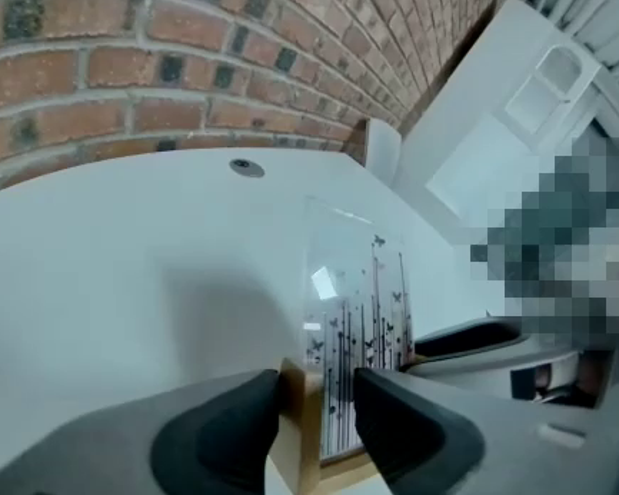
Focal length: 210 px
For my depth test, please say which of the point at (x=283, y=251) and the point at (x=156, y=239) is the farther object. point at (x=283, y=251)
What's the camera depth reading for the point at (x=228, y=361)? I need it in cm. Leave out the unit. 14.1
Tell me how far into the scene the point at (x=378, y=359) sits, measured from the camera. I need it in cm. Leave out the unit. 10.7
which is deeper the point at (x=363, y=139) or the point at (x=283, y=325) point at (x=363, y=139)
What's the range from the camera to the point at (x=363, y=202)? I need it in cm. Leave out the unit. 47.9
